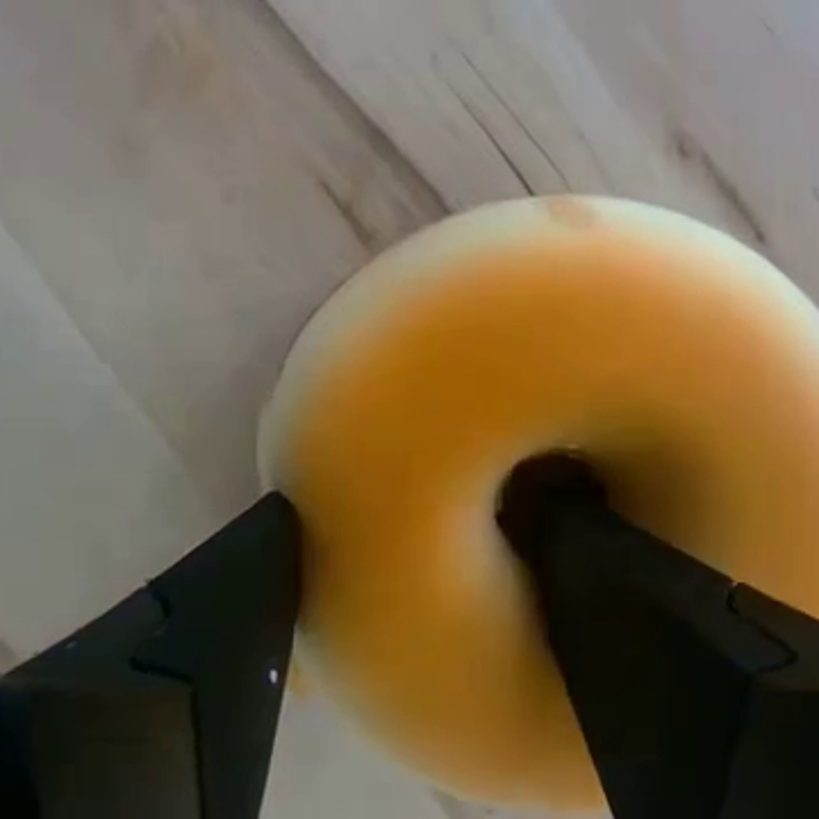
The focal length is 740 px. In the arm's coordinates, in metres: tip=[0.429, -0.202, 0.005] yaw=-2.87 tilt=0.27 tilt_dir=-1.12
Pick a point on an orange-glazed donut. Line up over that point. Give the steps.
Orange-glazed donut: pixel (594, 458)
Going straight down, the gripper lands at: (432, 529)
Offset right in the image ~ 0.020 m
Offset up in the image ~ 0.013 m
Image right, in the arm's axes = (cos(yaw), sin(yaw)) = (cos(-2.87), sin(-2.87)) = (-0.963, -0.268)
Image up, in the arm's axes = (-sin(yaw), cos(yaw)) = (0.268, -0.963)
Move = offset right * image right + offset up * image up = 0.020 * (-0.963, -0.268) + 0.013 * (0.268, -0.963) = (-0.016, -0.018) m
New position = tip + move = (0.429, -0.202) + (-0.016, -0.018) = (0.413, -0.220) m
Length of the move = sqrt((-0.016)**2 + (-0.018)**2) = 0.024 m
Lined up to begin with (within 0.02 m)? 0.024 >= 0.02, so no
